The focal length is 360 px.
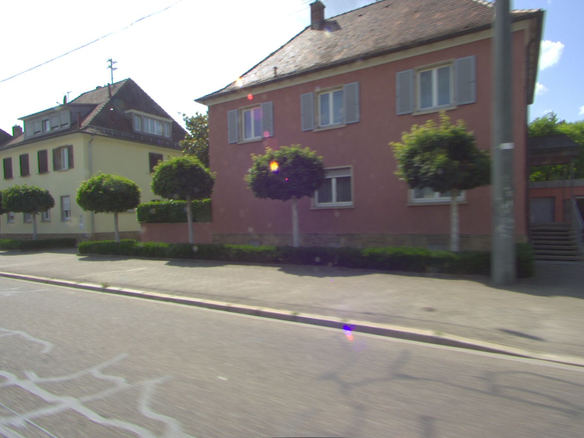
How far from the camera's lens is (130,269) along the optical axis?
1112cm

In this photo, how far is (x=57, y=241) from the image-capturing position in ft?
69.2

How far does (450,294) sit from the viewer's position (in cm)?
664

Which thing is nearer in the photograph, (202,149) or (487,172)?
(487,172)

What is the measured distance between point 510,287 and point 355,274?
11.2 feet

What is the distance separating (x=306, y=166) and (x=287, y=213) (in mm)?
4034

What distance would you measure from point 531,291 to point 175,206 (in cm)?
1541

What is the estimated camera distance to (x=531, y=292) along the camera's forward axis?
6.75m

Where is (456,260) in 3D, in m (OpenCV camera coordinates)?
(3.76, 0.91, 8.05)

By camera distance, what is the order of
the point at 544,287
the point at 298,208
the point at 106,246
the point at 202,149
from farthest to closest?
the point at 202,149 > the point at 106,246 > the point at 298,208 > the point at 544,287

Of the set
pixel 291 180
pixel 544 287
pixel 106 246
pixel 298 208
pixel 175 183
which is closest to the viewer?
pixel 544 287

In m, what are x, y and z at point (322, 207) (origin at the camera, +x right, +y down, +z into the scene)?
(1.17, -0.43, 13.71)

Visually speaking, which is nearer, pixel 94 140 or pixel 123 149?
pixel 94 140

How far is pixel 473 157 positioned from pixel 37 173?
91.8 ft

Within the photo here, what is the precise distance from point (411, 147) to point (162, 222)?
13847 mm

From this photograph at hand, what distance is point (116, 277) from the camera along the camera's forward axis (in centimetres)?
971

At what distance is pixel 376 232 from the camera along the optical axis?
1263cm

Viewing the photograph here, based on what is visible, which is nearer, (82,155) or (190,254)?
(190,254)

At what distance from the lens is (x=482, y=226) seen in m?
10.8

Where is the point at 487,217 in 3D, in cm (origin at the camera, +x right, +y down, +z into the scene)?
(599, -4, 1072)

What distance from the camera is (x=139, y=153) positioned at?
25703 millimetres

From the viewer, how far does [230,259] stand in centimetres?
1180

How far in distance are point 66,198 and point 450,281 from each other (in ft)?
80.2
